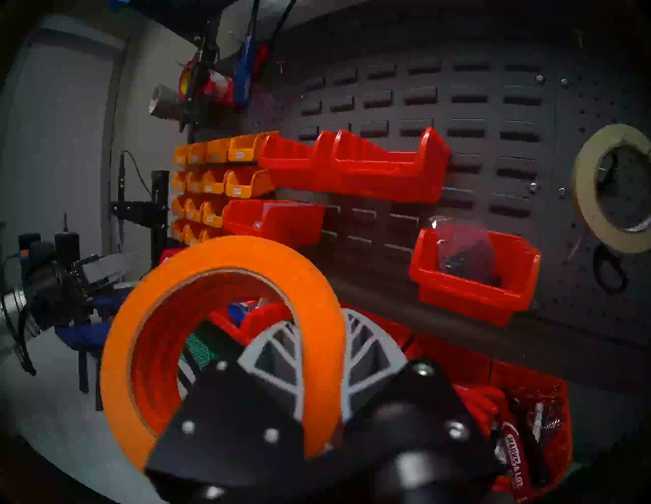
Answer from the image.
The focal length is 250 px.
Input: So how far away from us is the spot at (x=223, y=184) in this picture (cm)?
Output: 54.6 centimetres
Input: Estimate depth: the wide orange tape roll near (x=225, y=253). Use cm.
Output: 12.2 centimetres
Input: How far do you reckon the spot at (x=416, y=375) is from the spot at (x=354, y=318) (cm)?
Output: 3.8 centimetres
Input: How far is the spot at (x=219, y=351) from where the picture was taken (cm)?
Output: 50.0 centimetres
